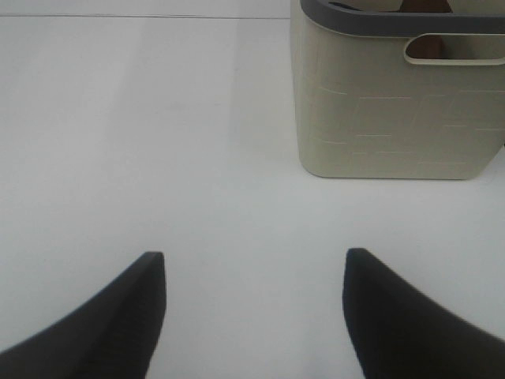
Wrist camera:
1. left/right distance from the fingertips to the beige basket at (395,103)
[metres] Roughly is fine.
right by 0.13 metres
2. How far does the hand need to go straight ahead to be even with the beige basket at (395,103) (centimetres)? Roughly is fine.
25 centimetres
